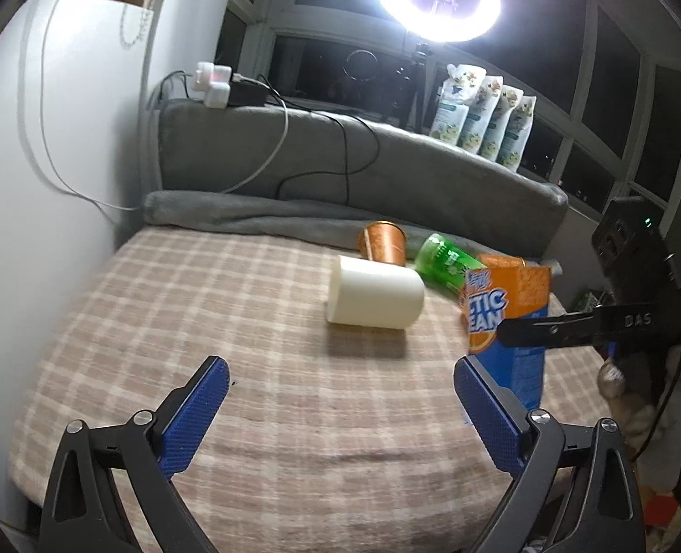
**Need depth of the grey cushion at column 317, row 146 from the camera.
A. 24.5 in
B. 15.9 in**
B. 15.9 in

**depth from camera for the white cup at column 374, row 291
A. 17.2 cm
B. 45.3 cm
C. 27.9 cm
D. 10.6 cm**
C. 27.9 cm

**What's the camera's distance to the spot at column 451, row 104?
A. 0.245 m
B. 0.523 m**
B. 0.523 m

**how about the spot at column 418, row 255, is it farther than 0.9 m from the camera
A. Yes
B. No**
B. No

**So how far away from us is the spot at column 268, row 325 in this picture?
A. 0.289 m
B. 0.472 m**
A. 0.289 m

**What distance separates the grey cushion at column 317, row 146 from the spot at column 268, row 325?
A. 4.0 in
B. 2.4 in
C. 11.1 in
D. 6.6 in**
C. 11.1 in

